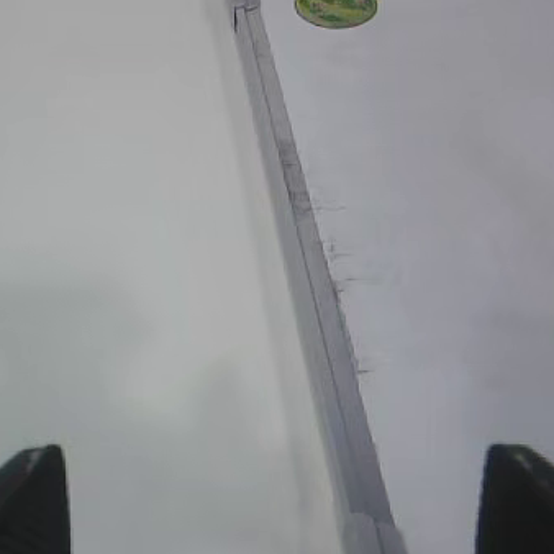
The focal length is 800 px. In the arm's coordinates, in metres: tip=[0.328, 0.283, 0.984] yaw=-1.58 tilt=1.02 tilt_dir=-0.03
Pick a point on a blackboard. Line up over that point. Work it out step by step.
Blackboard: pixel (504, 287)
Where the gripper would land: below the picture
Offset right in the picture ≈ 0.123 m
Offset up in the picture ≈ 0.191 m
Picture right, in the arm's axes = (cos(yaw), sin(yaw)) = (cos(-1.58), sin(-1.58)) = (-0.009, -1.000)
Picture up, in the arm's axes = (-sin(yaw), cos(yaw)) = (1.000, -0.009)
Move = offset right × picture right + offset up × picture up = 0.123 × (-0.009, -1.000) + 0.191 × (1.000, -0.009) = (0.190, -0.125) m
New position = tip + move = (0.328, 0.283) + (0.190, -0.125) = (0.518, 0.158) m
Length of the move = √(0.190² + (-0.125)²) = 0.227 m
Lined up already (within 0.02 m)? 0.227 ≥ 0.02, so no
